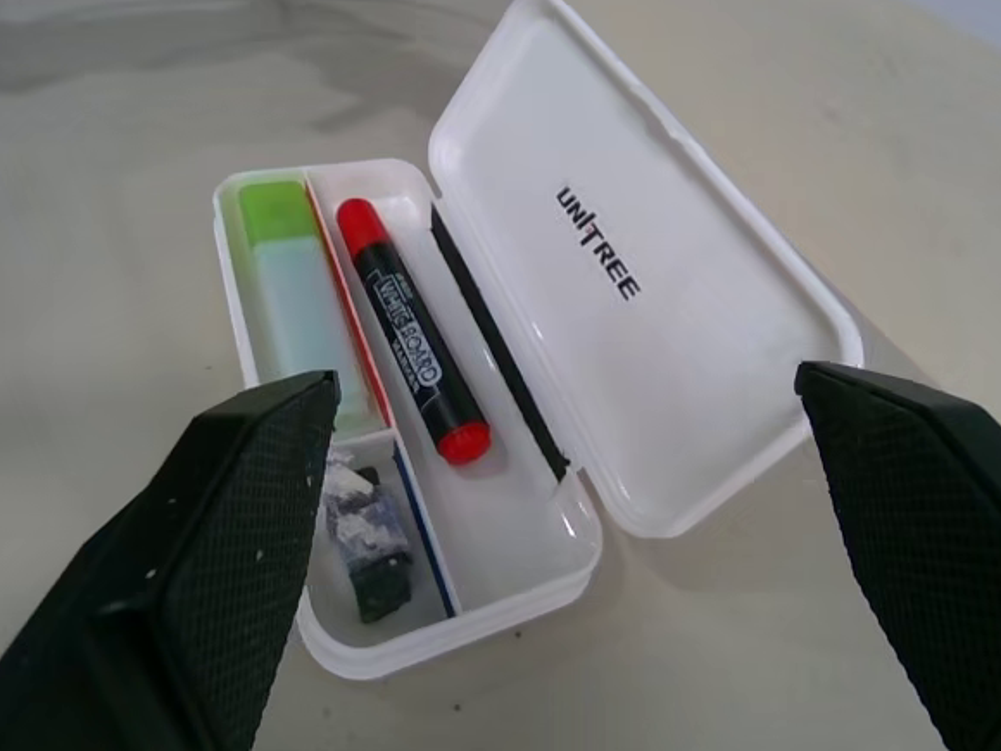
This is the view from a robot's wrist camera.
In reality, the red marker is 1.6 cm wide.
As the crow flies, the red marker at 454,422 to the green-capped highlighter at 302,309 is 7.2 cm.
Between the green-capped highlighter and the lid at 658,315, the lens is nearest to the lid.
